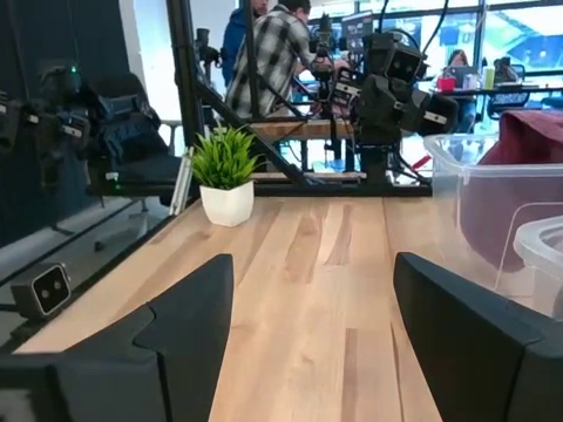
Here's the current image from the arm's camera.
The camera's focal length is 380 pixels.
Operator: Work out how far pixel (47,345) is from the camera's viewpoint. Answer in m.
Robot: 0.378 metres from the camera.
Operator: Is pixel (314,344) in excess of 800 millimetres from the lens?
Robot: No.
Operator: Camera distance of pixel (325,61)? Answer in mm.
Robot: It's about 1619 millimetres away.
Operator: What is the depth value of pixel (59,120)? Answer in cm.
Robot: Estimated at 68.0 centimetres.
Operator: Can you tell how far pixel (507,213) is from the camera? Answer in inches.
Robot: It's about 14.6 inches away.
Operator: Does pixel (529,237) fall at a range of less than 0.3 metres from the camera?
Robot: Yes.
